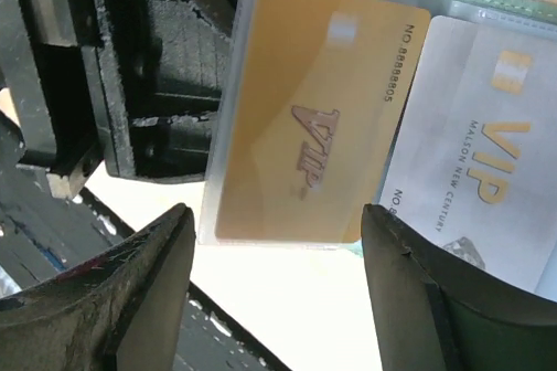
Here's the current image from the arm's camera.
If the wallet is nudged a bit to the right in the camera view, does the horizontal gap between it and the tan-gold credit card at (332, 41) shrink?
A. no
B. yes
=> A.
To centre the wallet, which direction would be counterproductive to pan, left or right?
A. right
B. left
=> B.
